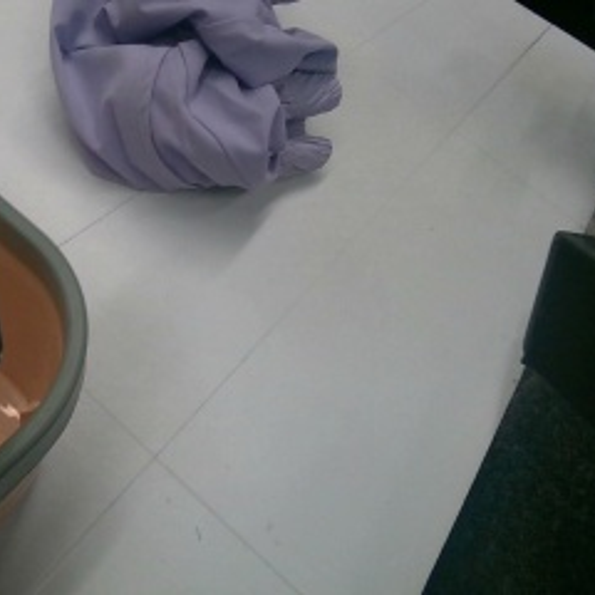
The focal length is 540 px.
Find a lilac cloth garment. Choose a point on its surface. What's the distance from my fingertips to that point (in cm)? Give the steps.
Where the fingertips would meet: at (249, 274), depth ~ 10.8 cm
Lilac cloth garment: at (194, 85), depth ~ 23.2 cm
Forward = object depth - fingertip depth = 23.2 - 10.8 = 12.4 cm
Right of the fingertips ~ -1.8 cm
Down from the fingertips ~ -8.7 cm
Total distance = sqrt(forward**2 + right**2 + down**2) = sqrt(12.4**2 + (-1.8)**2 + (-8.7)**2) = 15.3 cm
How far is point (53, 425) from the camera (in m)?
0.111
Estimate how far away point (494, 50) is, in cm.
44.8
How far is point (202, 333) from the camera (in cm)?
23.2
